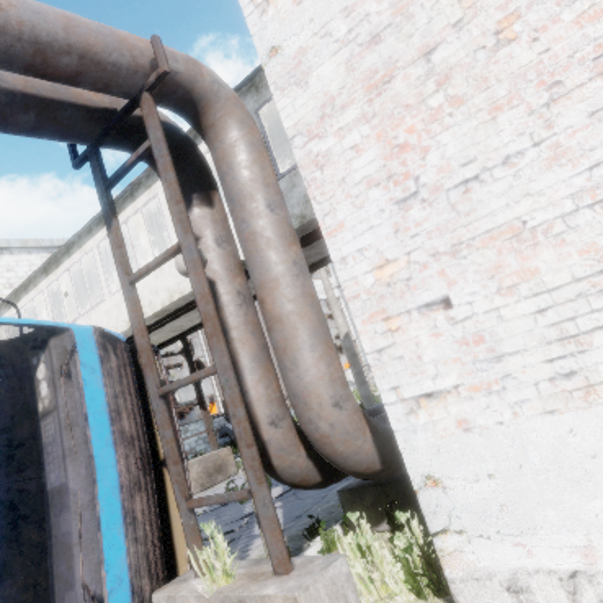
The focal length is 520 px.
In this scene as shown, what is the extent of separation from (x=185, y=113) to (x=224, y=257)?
1545mm

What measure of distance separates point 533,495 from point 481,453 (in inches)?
14.5

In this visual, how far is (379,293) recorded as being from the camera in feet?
12.8

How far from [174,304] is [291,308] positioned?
785 cm

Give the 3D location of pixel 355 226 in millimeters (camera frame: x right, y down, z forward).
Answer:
(408, -587, 3963)

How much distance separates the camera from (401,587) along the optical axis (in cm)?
445

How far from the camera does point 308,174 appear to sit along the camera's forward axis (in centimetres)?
419

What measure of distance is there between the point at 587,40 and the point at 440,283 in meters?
1.67

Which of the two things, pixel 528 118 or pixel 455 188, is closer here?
pixel 528 118

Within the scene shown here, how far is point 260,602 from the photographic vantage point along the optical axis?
150 inches

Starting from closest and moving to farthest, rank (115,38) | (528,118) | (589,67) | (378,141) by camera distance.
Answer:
(589,67)
(528,118)
(378,141)
(115,38)

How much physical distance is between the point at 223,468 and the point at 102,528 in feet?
36.6

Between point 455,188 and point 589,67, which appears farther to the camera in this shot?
point 455,188

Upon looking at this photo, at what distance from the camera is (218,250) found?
5.60m

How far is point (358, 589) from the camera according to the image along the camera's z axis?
460cm

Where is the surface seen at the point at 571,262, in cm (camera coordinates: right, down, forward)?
(157, -24, 307)

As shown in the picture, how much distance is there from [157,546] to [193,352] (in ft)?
146

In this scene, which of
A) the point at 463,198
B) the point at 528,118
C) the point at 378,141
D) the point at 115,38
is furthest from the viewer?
the point at 115,38

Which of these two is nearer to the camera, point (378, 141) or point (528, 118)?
point (528, 118)

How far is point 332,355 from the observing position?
4.98 meters

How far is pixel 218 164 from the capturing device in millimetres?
5294

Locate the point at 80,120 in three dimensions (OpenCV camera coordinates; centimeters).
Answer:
(-215, -178, 490)

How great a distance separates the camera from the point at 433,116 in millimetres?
3487
